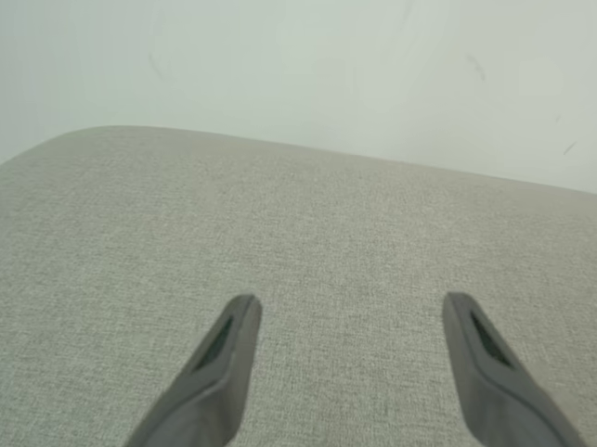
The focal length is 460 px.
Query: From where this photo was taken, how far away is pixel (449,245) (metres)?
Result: 0.310m
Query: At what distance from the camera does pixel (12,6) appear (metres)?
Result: 0.653m
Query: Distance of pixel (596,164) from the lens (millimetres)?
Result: 629mm
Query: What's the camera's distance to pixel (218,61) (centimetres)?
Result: 64.4cm
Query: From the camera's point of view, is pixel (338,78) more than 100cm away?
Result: No
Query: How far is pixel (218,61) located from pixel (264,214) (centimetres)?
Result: 38.5cm
